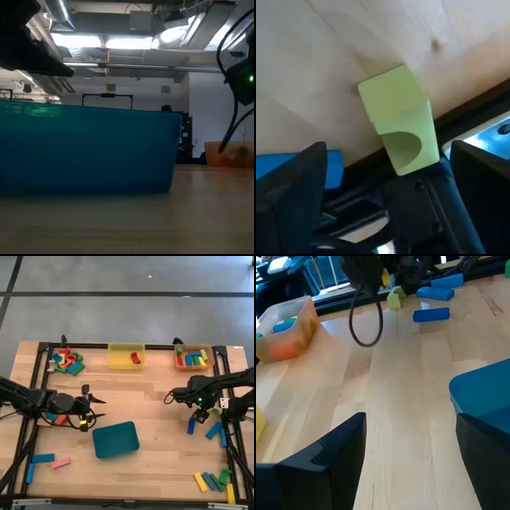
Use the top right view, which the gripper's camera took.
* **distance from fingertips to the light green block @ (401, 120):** 0.018 meters
